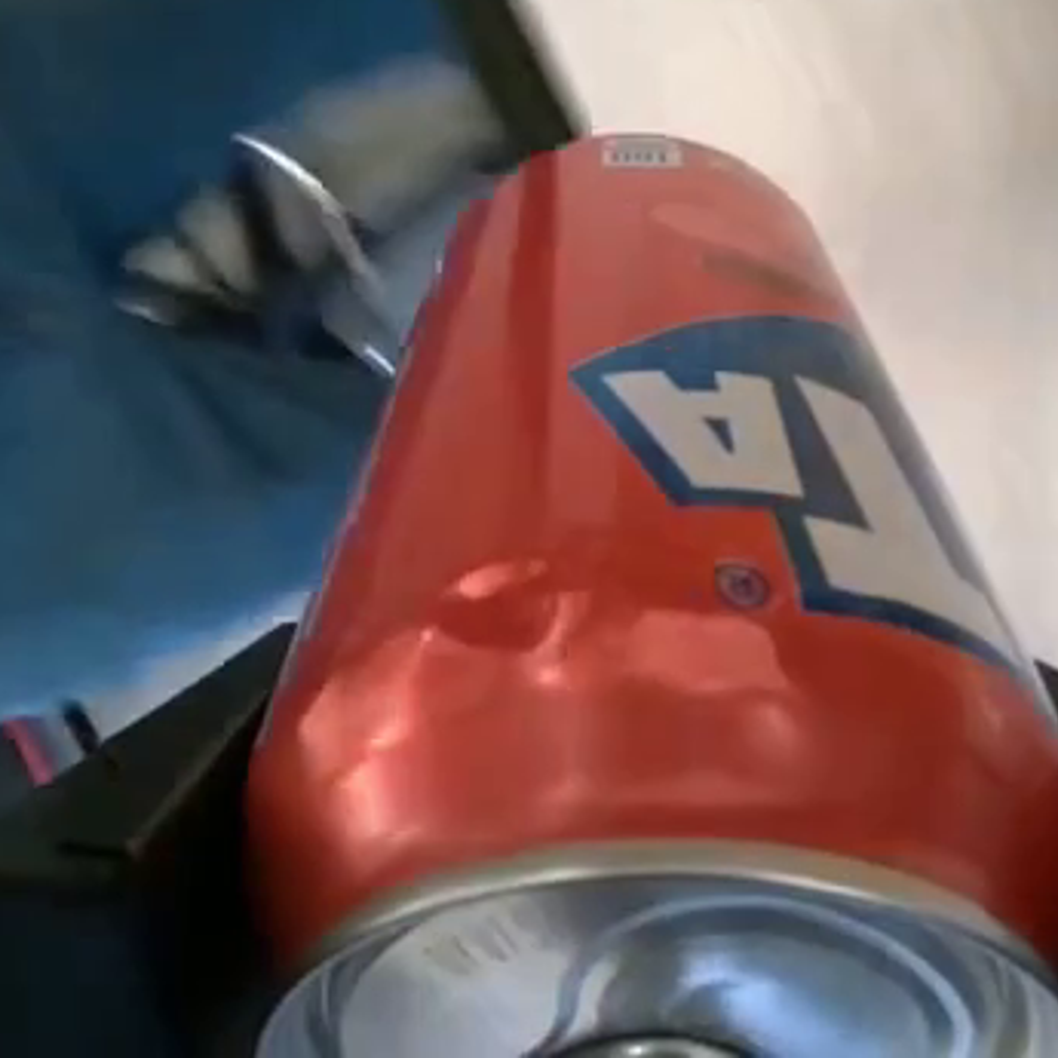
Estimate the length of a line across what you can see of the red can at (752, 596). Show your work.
Actual size: about 5.2 cm
Edges: (317, 596), (992, 596)
Size in pixels = 992 - 317 = 675 px
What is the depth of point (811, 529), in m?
0.070
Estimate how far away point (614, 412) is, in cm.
7.8
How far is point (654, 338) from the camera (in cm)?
8.5
